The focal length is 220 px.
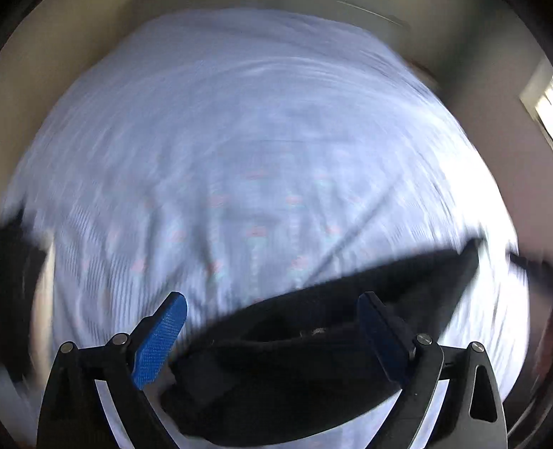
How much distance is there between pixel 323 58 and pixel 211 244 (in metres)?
0.715

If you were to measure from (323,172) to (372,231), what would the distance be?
0.384ft

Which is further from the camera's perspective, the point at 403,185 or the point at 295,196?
the point at 403,185

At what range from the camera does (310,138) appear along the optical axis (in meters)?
0.360

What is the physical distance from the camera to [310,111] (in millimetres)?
398

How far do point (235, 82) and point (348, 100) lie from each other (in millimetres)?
268

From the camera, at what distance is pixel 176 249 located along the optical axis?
0.245m

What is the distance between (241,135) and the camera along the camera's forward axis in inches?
13.24

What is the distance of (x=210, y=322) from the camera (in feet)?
0.710

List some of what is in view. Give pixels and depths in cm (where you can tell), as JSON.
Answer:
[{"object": "black pants", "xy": [292, 383]}, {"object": "light blue flowered bedsheet", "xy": [256, 151], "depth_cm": 32.6}]

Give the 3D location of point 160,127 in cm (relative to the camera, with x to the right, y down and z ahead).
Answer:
(-20.5, -17.7, 32.5)

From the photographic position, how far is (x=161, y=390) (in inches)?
6.34

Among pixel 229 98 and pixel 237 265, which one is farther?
pixel 229 98

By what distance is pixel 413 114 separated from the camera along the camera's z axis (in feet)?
1.731

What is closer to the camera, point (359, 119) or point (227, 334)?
point (227, 334)

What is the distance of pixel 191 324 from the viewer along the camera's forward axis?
211 millimetres

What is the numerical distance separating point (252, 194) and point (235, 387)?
0.234 meters

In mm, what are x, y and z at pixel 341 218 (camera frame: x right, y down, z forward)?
(92, -9, 300)
